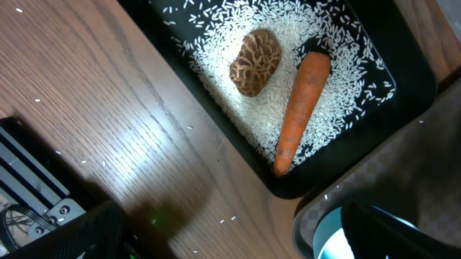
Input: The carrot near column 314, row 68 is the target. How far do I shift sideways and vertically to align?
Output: 3.1 in to the right, 1.1 in up
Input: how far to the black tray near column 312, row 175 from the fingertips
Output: 7.5 in
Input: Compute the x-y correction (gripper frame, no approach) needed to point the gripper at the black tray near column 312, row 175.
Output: 3.6 in to the right, 3.5 in down
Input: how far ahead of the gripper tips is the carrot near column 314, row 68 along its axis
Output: 6.0 in
